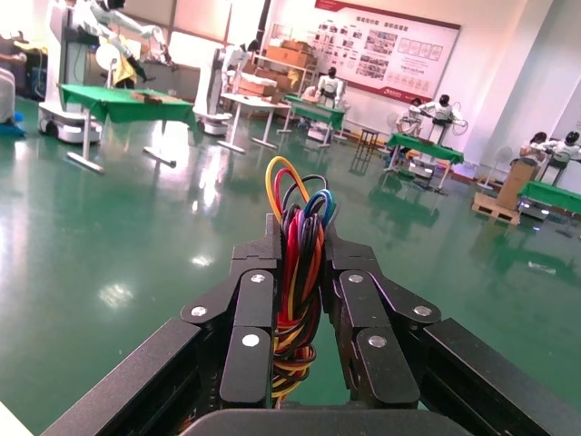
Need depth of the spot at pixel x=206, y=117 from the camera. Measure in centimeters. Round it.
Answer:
About 535 centimeters.
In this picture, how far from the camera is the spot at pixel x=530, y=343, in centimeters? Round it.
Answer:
Its depth is about 250 centimeters.
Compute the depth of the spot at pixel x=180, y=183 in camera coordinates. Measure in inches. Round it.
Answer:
I'd estimate 139 inches.
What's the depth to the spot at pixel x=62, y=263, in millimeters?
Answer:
Around 2118 millimeters.
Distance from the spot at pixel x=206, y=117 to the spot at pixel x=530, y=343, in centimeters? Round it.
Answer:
It's about 444 centimeters.
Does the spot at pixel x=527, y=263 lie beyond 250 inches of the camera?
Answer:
no
